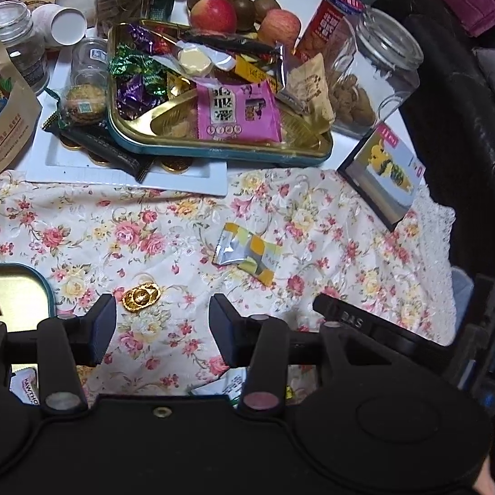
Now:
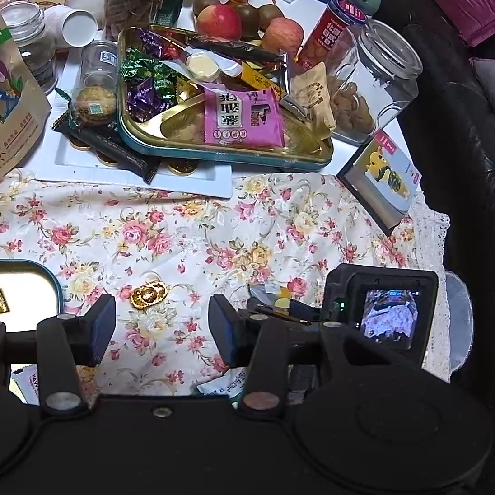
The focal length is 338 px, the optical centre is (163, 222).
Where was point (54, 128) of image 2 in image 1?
[45, 128]
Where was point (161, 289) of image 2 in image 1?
[154, 291]
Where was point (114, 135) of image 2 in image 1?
[104, 134]
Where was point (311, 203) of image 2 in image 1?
[311, 200]
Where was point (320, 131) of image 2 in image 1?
[319, 124]
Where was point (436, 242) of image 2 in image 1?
[441, 237]
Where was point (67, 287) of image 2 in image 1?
[59, 290]
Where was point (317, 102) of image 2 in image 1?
[315, 95]
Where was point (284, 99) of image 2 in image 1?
[280, 92]
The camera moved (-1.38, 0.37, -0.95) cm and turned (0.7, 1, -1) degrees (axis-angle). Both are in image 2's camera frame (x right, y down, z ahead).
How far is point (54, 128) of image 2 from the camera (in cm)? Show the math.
Match in image 1: (45, 128)
Lens distortion: too large to triangulate
Depth ≈ 36.9 cm
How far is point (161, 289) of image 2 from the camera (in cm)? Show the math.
Match in image 1: (154, 291)
Lens distortion: small
Corrected for the turn = (154, 291) rotated by (-0.7, -1, 1) degrees = (147, 295)
Parallax in x = 147 - 161 = -14 px
Pixels from centre = 147 - 163 = -16 px
Depth = (focal length * move right - pixels from centre * move ahead) / parallax = (338 * (-1.38) - (-16) * (-0.95)) / (-14) = (-466.44 - 15.2) / (-14) = -481.64 / (-14) = 34.4 cm
